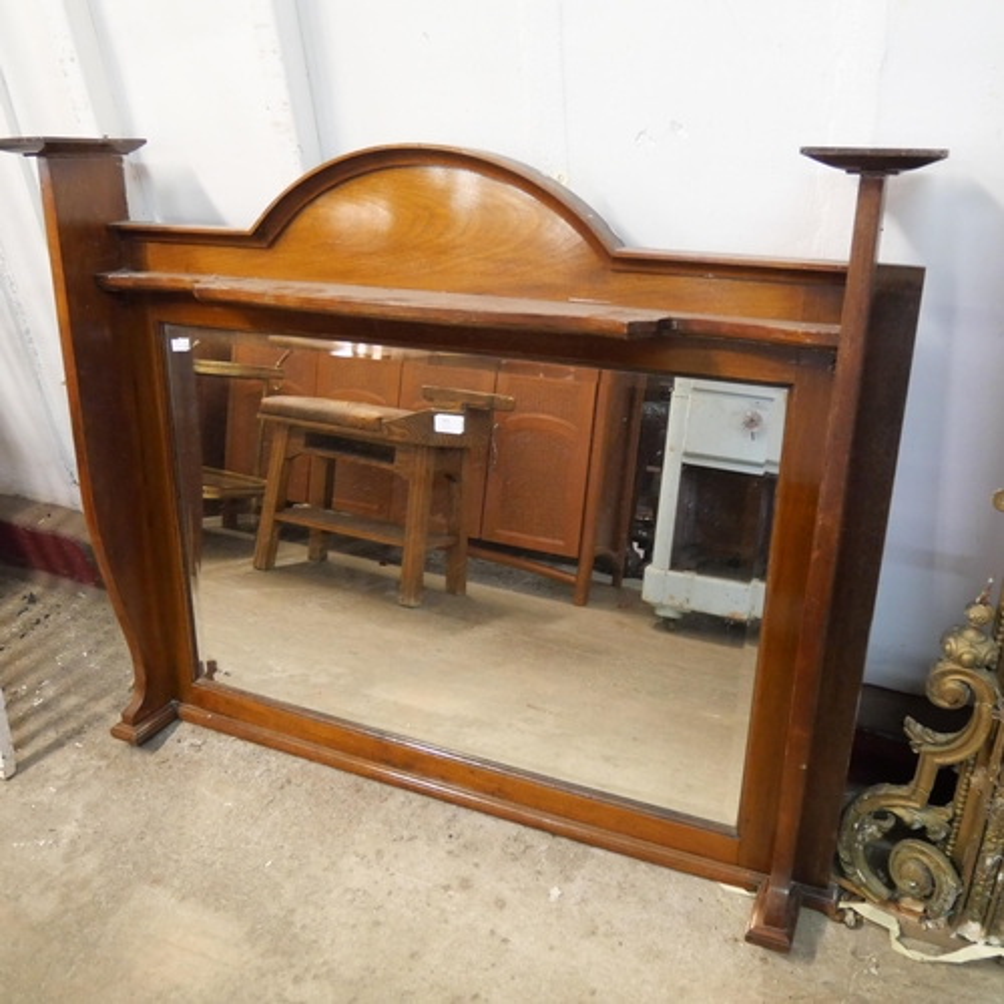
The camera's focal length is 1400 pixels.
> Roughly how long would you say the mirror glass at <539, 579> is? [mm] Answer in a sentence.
The longest visible dimension of the mirror glass at <539, 579> is 900 mm.
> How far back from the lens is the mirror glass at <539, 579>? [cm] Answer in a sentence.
From the viewpoint of this photo, the mirror glass at <539, 579> is 206.6 cm away.
